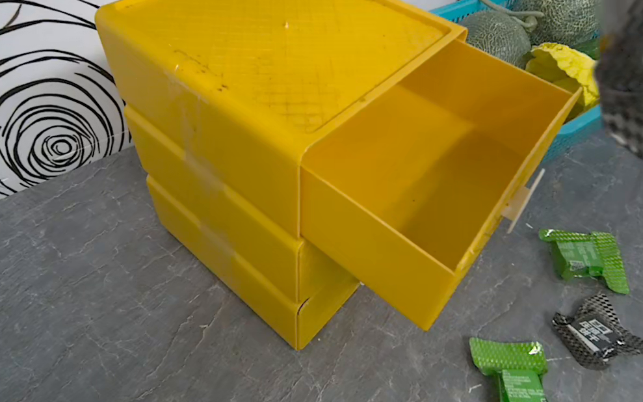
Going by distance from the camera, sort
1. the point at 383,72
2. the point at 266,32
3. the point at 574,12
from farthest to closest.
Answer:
the point at 574,12
the point at 266,32
the point at 383,72

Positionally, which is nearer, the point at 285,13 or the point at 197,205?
the point at 285,13

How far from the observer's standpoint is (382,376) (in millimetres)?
384

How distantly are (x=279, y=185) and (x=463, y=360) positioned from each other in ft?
0.840

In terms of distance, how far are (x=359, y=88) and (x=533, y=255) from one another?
0.318 m

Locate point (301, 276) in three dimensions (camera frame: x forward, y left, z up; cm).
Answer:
(30.6, 1.3, -4.9)

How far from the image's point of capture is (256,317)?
0.415 m

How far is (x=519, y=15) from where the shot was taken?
0.627 m

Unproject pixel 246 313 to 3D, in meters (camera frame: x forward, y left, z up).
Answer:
(0.415, 0.071, -0.100)

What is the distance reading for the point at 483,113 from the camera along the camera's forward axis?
13.80 inches

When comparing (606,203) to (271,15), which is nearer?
(271,15)

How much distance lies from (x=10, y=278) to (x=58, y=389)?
5.12 inches

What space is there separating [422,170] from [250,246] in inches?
5.56

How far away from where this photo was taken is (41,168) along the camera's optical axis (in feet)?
1.742

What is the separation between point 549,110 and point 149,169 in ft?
1.080

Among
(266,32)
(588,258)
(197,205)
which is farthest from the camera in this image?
(588,258)

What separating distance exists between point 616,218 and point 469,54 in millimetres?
327

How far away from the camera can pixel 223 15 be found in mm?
322

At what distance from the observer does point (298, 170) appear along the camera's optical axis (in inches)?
9.23

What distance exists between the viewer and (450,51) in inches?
13.46

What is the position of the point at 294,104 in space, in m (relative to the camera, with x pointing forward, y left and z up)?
(0.258, 0.016, 0.053)

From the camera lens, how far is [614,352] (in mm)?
395
